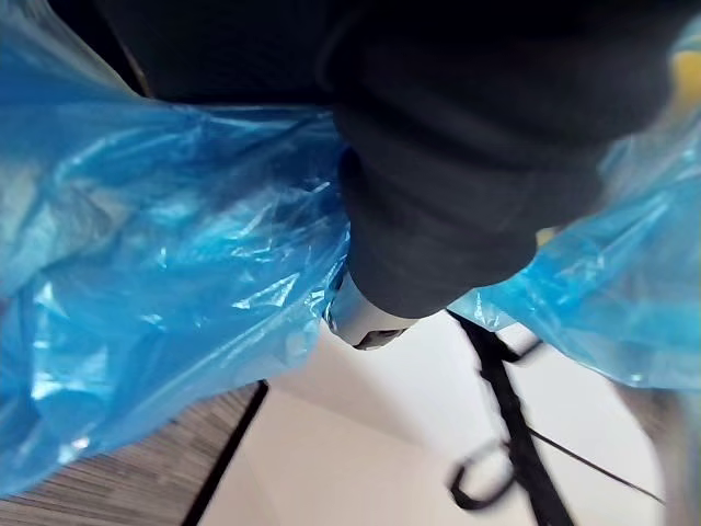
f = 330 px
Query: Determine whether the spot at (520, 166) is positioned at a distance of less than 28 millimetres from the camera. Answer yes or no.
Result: No.
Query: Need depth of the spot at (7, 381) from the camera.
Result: I'd estimate 4.3 inches.
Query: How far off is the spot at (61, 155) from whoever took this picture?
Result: Depth: 4.2 inches.
